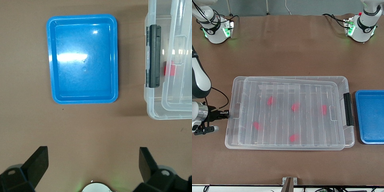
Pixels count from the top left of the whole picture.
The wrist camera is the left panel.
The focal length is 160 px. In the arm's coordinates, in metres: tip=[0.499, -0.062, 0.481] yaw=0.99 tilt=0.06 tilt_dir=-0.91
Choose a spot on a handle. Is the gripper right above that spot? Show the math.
Handle: pixel (154, 56)
Going straight down, the gripper lands at: (103, 96)
Gap right in the picture ≈ 0.153 m
Gap up in the picture ≈ 0.136 m
Picture right, in the arm's axes = (cos(yaw), sin(yaw)) = (cos(0.99), sin(0.99)) = (0.549, 0.836)
Picture up, in the arm's axes = (-sin(yaw), cos(yaw)) = (-0.836, 0.549)
Move = gap right × picture right + gap up × picture up = 0.153 × (0.549, 0.836) + 0.136 × (-0.836, 0.549) = (-0.030, 0.203) m
Goal = tip + move = (0.499, -0.062) + (-0.030, 0.203) = (0.469, 0.141) m
Distance to move = √((-0.030)² + 0.203²) = 0.205 m
Lined up (within 0.02 m)? 0.205 ≥ 0.02, so no
